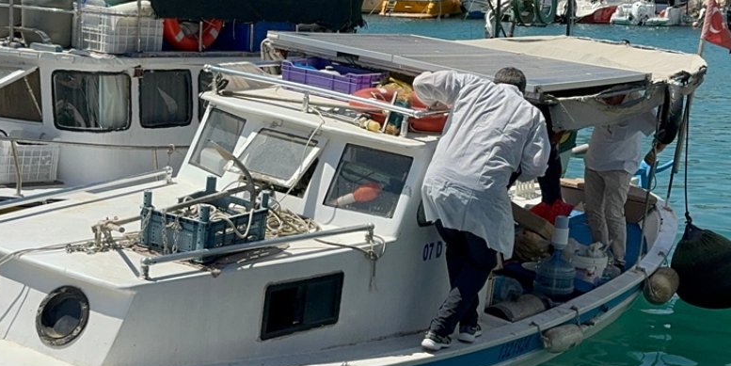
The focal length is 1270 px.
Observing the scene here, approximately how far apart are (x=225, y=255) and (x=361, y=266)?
0.97 metres

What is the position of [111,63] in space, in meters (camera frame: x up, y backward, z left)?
(1.19, -12.86, 2.52)

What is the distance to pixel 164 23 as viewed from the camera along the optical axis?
1327cm

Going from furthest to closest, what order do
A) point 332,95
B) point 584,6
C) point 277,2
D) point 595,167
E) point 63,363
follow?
1. point 584,6
2. point 277,2
3. point 595,167
4. point 332,95
5. point 63,363

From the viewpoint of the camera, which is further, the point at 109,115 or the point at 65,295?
the point at 109,115

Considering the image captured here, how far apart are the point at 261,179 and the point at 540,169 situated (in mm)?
2137

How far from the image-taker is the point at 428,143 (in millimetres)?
8866

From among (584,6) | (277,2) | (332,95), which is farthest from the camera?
(584,6)

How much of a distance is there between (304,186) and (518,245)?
2.05 meters

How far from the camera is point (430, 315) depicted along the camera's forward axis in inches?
368

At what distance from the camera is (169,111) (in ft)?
44.3

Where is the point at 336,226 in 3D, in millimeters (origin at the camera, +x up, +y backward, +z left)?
(-306, -9017, 205)

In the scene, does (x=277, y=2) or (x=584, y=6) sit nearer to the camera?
(x=277, y=2)

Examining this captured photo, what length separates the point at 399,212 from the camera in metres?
8.87

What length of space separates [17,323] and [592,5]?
67.4m

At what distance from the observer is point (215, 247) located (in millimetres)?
8148

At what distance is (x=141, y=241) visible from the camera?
27.9 ft

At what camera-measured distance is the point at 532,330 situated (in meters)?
9.61

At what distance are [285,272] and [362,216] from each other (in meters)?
0.88

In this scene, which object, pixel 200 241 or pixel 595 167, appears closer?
pixel 200 241

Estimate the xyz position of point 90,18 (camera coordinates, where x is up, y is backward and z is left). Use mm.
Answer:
(1664, -13059, 2767)

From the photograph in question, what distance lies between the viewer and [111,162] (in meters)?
13.1

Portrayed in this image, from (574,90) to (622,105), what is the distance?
0.43m
